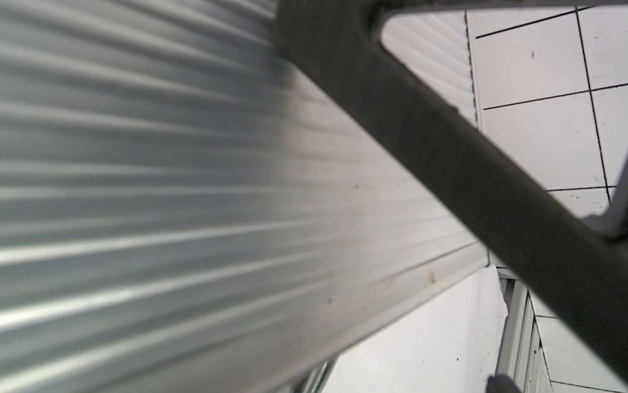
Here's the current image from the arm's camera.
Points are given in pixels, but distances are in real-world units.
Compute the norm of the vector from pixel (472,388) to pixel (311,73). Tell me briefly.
Straight line: 298mm.

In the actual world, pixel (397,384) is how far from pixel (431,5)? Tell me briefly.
Somewhere around 196mm.

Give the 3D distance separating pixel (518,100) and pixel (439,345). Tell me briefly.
204mm or so.

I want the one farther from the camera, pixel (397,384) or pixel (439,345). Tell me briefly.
pixel (439,345)

